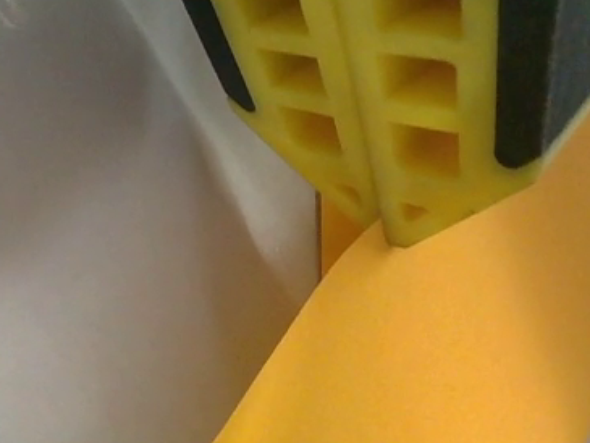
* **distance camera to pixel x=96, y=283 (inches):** 5
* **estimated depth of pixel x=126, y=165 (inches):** 5
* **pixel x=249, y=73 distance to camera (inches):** 4
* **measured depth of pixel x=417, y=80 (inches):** 3
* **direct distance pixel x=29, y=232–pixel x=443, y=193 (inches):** 3
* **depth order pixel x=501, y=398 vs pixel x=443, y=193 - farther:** pixel x=501, y=398
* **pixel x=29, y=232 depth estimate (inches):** 5
